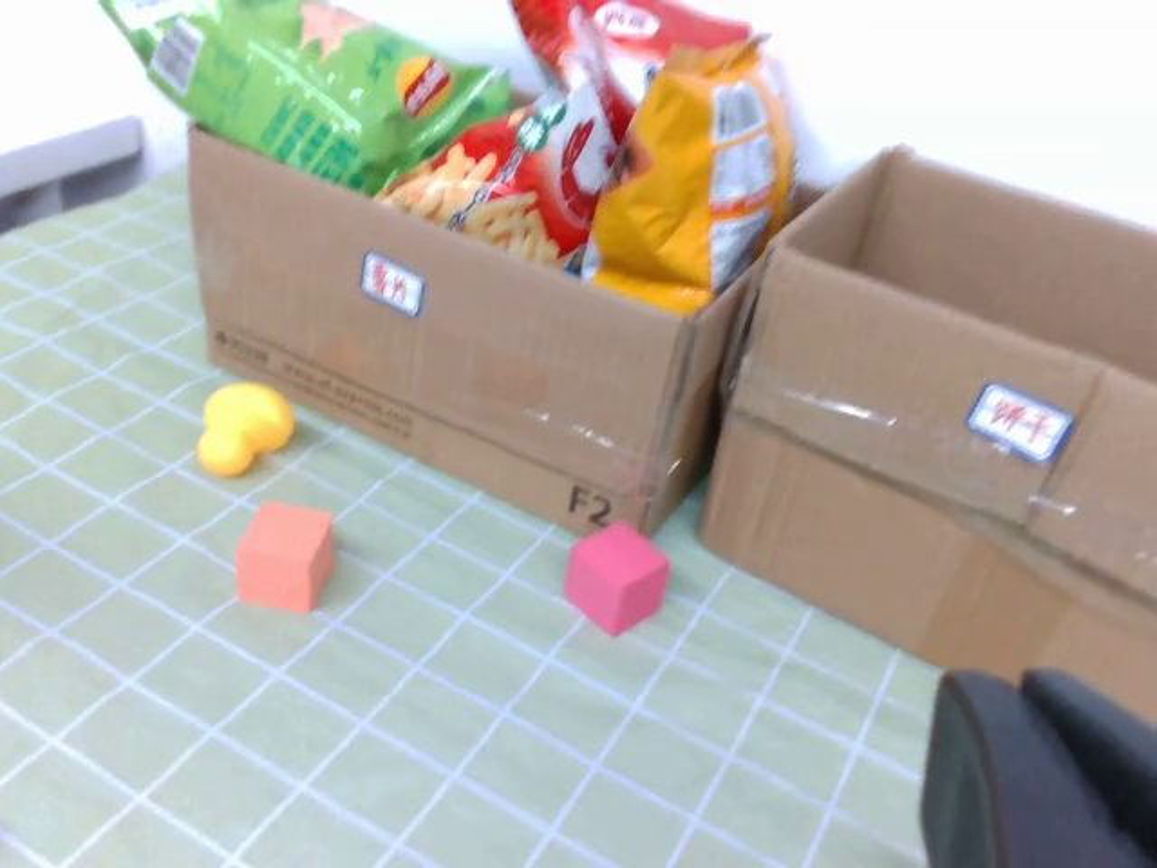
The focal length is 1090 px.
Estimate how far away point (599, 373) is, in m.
0.523
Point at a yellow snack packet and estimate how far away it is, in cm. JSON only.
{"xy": [696, 194], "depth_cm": 51.3}
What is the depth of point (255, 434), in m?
0.587
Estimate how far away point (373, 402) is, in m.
0.616
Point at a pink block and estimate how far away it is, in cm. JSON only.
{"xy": [617, 574], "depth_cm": 51.7}
